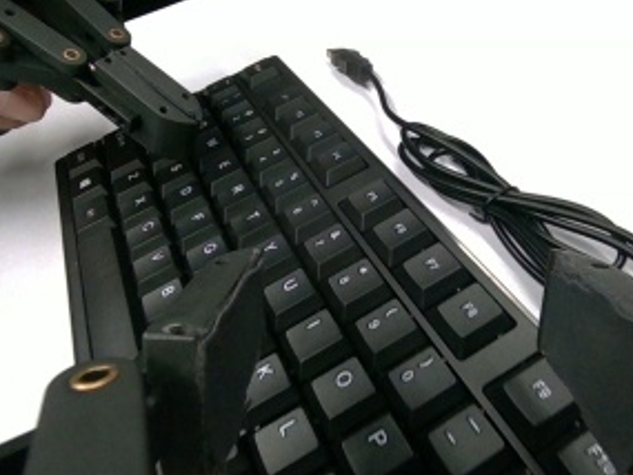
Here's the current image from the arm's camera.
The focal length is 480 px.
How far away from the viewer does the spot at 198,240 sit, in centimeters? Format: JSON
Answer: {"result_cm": 18.2}
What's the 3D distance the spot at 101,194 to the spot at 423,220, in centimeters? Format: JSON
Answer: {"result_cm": 14.3}
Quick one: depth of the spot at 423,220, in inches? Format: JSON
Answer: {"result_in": 6.3}
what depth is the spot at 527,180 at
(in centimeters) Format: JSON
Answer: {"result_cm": 18.7}
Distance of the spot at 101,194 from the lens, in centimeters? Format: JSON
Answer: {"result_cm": 22.0}
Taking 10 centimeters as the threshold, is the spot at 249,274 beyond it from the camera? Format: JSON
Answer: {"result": false}
